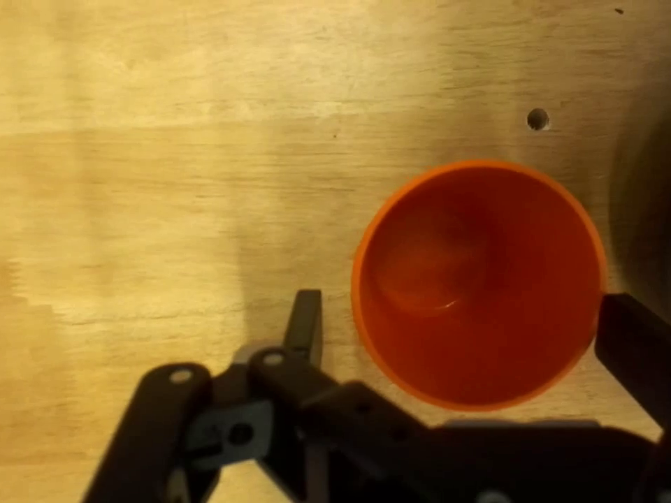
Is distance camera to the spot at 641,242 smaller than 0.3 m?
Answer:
yes
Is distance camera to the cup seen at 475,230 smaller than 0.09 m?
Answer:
no
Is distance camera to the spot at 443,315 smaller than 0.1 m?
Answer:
no
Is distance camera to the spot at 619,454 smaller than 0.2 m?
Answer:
yes
